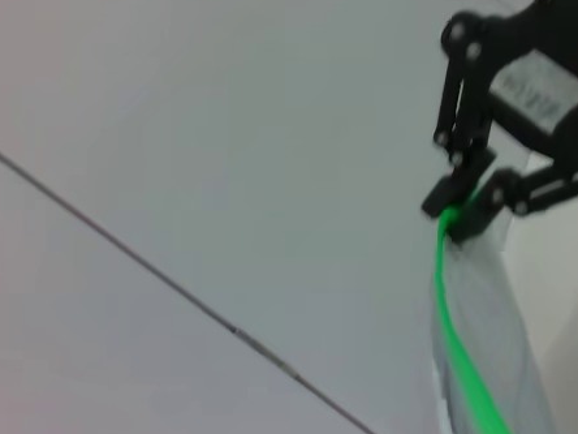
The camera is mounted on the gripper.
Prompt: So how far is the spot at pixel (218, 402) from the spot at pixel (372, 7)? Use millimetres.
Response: around 299 millimetres

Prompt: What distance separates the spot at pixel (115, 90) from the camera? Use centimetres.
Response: around 43.2 centimetres

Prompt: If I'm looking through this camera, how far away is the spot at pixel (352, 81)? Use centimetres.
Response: around 53.5 centimetres

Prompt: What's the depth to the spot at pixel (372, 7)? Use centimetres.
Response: around 56.2 centimetres

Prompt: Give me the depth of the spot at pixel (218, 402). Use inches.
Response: around 16.8 inches

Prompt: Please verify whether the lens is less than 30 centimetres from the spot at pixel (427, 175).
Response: no

